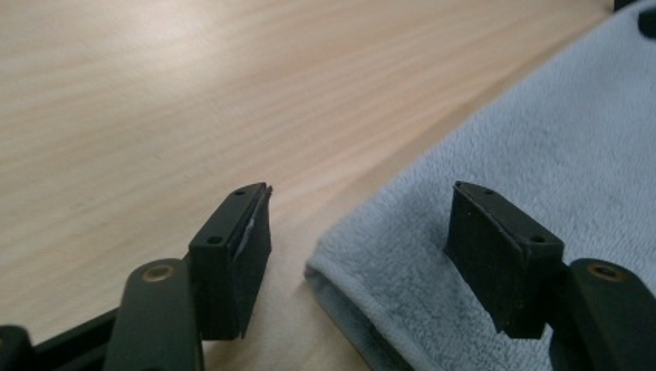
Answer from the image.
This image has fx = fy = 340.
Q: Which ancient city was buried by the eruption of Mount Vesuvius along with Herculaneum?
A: Pompeii
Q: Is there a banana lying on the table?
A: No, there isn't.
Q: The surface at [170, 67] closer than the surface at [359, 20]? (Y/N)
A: Y
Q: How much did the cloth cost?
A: Can't tell from the photo.
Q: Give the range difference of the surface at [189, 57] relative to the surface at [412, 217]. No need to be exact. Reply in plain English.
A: It's 0.05 meters deeper.
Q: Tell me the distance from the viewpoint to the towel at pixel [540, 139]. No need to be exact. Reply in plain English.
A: Maybe 0.16 meters.
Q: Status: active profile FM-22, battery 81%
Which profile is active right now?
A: FM-22
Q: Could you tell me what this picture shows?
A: A black two-fingered gripper is positioned over a folded grayish-blue cloth on a light wood-grain surface.
